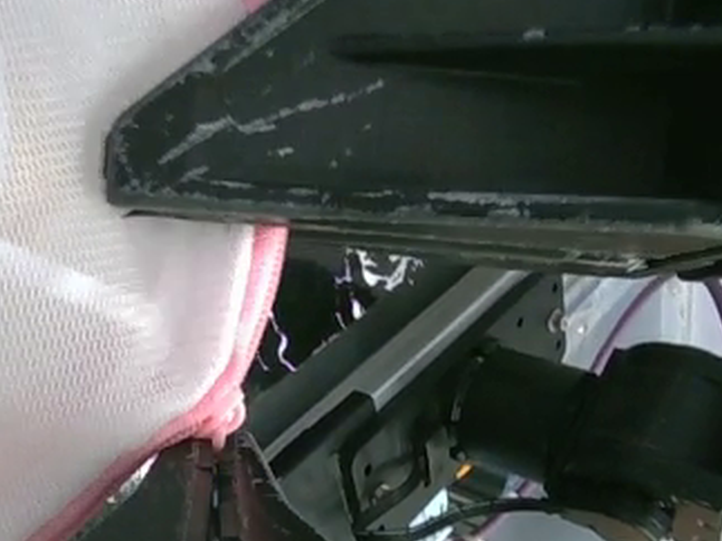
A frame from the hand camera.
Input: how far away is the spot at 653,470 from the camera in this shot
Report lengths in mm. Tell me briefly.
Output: It's about 381 mm away.
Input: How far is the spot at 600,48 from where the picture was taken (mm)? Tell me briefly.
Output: The depth is 115 mm.
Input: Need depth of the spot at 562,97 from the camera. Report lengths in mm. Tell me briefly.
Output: About 123 mm from the camera.
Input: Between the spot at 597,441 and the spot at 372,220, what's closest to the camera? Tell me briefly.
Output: The spot at 372,220.
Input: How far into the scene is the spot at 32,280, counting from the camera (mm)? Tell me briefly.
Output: Looks like 111 mm.
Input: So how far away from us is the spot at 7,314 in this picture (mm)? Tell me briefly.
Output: Estimated at 110 mm.
